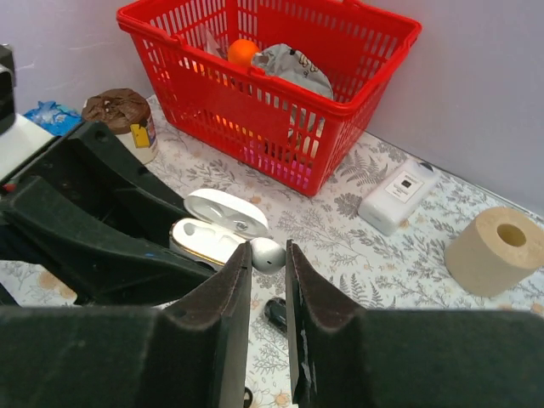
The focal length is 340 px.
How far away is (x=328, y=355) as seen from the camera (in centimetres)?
4.8

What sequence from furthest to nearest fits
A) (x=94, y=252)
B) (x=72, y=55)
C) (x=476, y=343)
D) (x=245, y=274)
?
(x=72, y=55)
(x=94, y=252)
(x=245, y=274)
(x=476, y=343)

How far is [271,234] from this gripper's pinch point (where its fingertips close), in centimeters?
44.5

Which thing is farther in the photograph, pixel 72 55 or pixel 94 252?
pixel 72 55

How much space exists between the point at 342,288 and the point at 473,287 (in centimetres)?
21.0

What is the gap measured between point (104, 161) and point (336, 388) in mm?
193

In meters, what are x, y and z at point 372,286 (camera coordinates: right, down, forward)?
(0.164, 0.128, 0.543)

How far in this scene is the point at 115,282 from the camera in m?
0.198

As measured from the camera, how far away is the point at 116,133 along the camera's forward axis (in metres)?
0.580

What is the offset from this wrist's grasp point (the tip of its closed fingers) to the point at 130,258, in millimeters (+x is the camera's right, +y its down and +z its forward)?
(-76, 9, 32)

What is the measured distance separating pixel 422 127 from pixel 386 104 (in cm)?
9.2

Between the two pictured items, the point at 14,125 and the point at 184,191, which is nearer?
the point at 14,125

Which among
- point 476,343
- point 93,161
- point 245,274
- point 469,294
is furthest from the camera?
point 469,294

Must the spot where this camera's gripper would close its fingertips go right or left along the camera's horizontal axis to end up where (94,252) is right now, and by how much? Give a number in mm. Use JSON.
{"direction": "left", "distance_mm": 92}

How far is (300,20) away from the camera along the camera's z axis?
0.695m

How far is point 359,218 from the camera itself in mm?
622

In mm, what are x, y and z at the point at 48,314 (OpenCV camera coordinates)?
(-23, 11, 35)

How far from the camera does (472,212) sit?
0.644 meters

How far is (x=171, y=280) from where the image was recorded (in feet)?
0.648

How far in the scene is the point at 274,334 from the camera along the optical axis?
0.489m

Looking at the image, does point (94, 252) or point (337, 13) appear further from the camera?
point (337, 13)

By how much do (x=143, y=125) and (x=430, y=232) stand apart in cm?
56.3

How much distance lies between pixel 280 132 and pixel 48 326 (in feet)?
1.731

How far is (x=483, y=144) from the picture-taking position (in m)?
0.652

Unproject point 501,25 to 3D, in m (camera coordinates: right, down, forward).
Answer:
(0.364, -0.288, 0.523)

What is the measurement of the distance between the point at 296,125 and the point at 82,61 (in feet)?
1.663

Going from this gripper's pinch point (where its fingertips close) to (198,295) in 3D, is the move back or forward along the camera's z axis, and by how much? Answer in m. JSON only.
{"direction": "back", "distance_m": 0.062}
